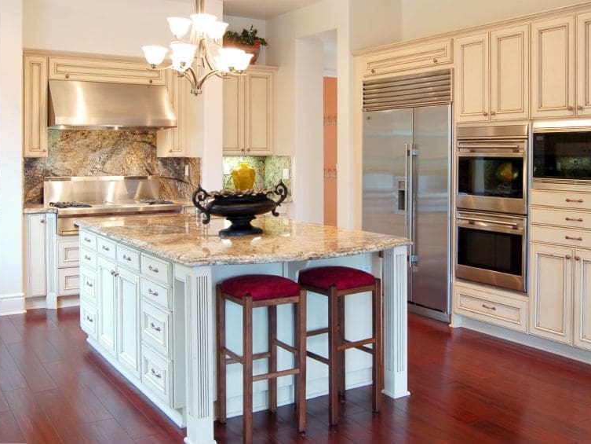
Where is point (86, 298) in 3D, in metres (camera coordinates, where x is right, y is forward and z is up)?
(-1.44, 4.82, -0.52)

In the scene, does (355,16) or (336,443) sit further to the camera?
(355,16)

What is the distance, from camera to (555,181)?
4.43 metres

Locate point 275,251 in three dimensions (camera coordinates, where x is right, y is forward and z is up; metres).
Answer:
(-0.09, 3.28, -0.14)

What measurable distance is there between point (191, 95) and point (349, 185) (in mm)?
1799

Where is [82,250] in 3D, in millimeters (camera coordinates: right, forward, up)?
(-1480, 4868, -197)

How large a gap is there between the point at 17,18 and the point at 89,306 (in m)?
2.57

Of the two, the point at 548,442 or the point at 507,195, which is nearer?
the point at 548,442

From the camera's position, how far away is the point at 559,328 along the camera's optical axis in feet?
14.6

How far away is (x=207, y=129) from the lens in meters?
6.62

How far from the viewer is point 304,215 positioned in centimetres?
723

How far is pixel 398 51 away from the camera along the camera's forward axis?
5687 mm

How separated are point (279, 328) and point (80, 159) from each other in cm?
381

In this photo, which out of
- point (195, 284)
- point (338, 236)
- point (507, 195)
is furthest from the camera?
point (507, 195)

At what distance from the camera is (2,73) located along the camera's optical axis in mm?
5700

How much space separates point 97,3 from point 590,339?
192 inches

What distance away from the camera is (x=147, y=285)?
3705 mm

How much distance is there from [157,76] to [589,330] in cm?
441

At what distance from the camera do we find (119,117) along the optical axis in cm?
623

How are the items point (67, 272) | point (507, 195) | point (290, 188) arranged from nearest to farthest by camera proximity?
point (507, 195)
point (67, 272)
point (290, 188)

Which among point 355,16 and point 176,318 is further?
point 355,16

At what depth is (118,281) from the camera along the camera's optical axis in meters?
4.16

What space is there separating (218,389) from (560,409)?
1780 millimetres
